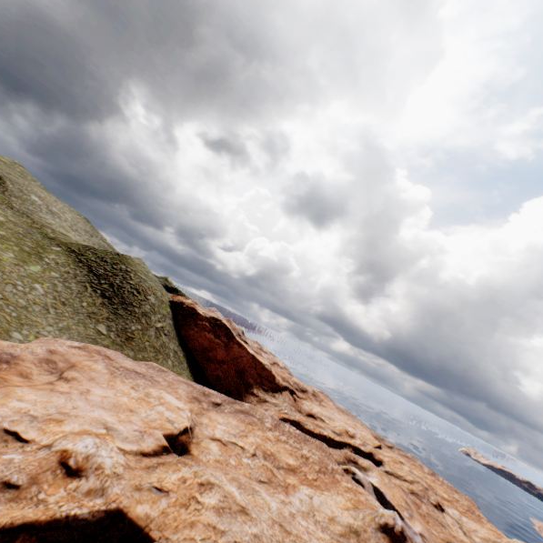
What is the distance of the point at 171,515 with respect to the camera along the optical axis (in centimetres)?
1385

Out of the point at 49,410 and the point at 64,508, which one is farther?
the point at 49,410

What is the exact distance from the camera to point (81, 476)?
13.9 metres

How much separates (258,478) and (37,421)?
55.7ft

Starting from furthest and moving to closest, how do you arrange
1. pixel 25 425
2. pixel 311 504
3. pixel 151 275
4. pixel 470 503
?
pixel 470 503 > pixel 151 275 > pixel 311 504 > pixel 25 425

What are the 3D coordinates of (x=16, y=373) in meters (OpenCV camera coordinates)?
(-17.46, 7.01, 19.53)

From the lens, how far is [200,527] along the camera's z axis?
1369 cm

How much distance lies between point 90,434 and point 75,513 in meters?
6.02

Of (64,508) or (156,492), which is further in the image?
(156,492)

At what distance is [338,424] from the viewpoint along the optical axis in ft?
174

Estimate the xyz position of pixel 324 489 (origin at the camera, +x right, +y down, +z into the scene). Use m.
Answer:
(4.86, 20.37, 27.35)

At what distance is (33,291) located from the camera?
94.9 ft

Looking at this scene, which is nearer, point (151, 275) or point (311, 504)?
point (311, 504)

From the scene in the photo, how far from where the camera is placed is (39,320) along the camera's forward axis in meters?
26.4

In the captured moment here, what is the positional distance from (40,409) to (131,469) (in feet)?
23.2

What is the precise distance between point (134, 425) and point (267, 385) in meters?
33.3

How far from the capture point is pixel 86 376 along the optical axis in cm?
2310

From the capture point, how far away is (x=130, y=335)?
35.4 m

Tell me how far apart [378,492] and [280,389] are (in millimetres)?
23656

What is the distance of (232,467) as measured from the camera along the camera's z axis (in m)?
24.1

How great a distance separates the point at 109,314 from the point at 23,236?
16.1 meters

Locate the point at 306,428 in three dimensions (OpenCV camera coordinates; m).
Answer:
(5.29, 23.92, 44.38)

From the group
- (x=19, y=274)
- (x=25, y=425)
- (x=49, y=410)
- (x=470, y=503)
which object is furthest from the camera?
(x=470, y=503)
